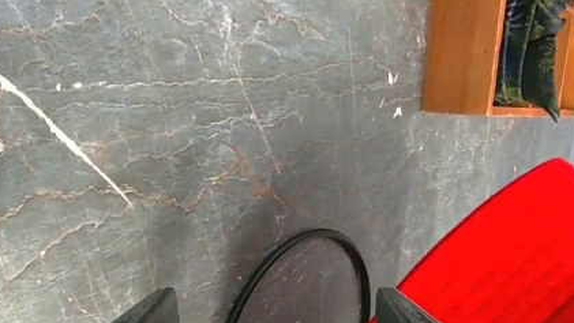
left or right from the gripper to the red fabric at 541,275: right
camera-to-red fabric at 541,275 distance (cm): 19.9
